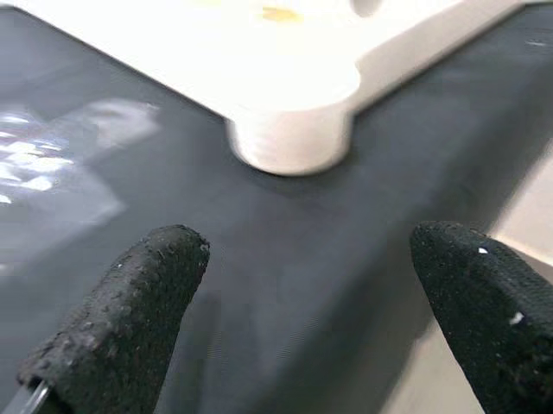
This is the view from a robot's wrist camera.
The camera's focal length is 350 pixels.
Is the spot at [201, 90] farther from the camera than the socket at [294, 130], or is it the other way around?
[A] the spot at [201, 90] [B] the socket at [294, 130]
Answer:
[A]
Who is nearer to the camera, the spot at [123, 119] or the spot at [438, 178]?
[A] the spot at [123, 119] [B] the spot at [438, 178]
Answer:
[B]
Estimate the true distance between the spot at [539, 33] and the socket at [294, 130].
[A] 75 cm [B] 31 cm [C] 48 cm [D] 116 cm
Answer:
[B]
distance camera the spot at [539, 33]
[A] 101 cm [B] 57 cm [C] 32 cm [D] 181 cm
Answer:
[C]
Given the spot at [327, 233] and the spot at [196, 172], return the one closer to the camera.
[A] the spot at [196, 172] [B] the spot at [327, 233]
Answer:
[B]
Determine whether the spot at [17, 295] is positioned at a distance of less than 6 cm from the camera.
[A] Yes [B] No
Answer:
[B]
